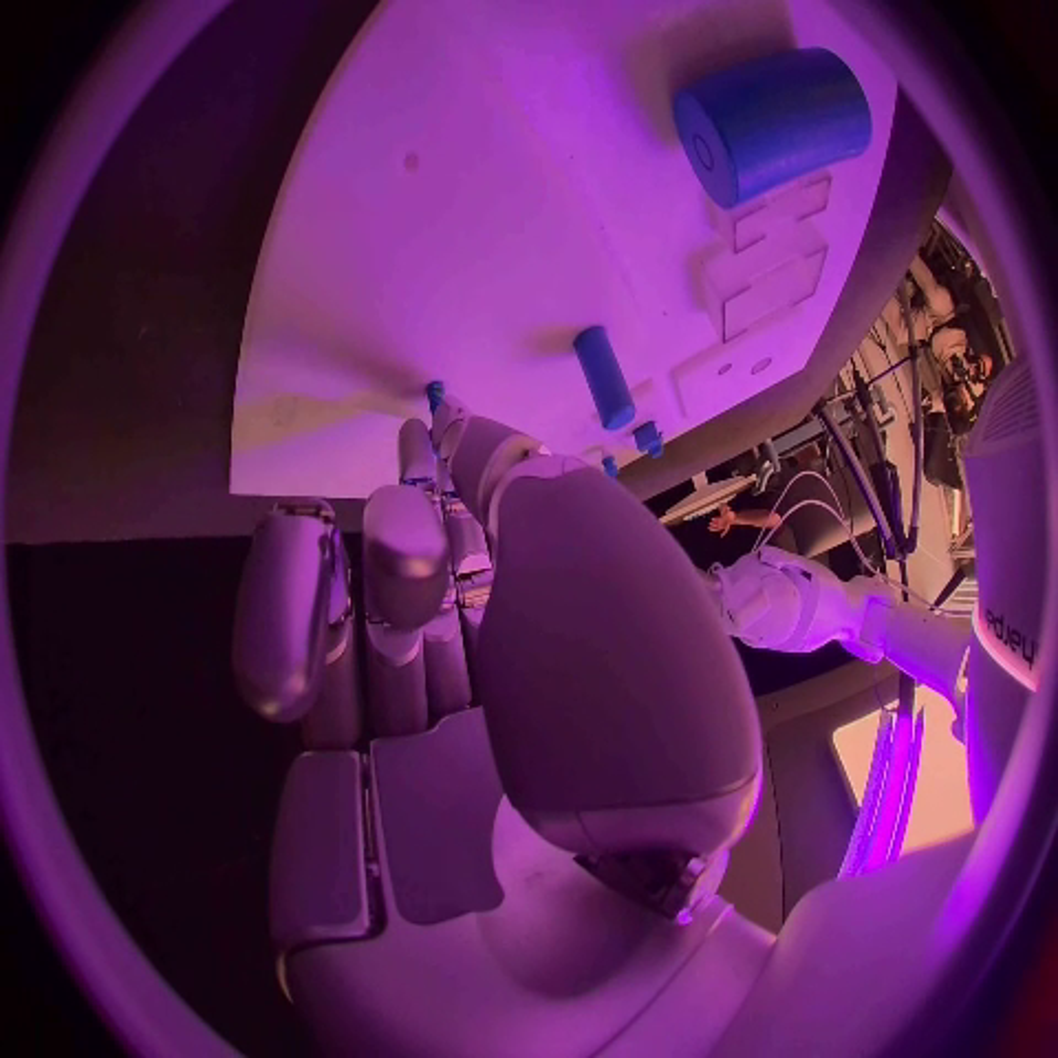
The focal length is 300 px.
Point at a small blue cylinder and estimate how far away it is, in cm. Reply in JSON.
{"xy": [616, 406], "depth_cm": 11.8}
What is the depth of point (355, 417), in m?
0.139
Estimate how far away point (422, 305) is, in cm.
9.8
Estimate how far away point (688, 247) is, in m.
0.099
